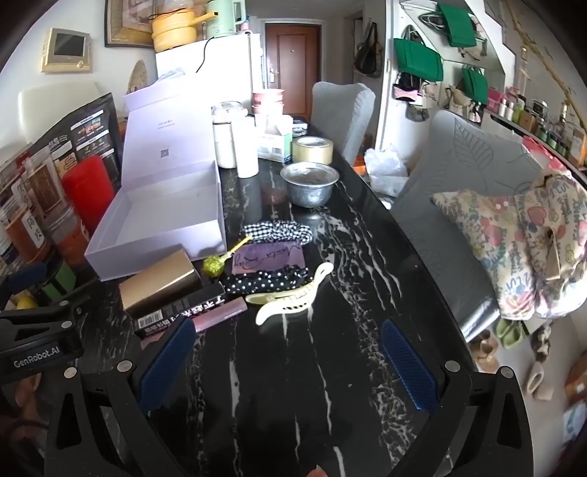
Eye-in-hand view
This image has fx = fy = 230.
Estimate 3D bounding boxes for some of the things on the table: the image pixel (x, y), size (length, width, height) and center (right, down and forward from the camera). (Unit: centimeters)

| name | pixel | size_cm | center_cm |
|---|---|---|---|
| black polka dot scrunchie | [288, 278] | [9.7, 2.1, 3.0] | [-3.0, 5.4, 24.9] |
| black white checkered scrunchie | [277, 231] | [8.8, 1.9, 3.8] | [-2.0, -0.2, 30.6] |

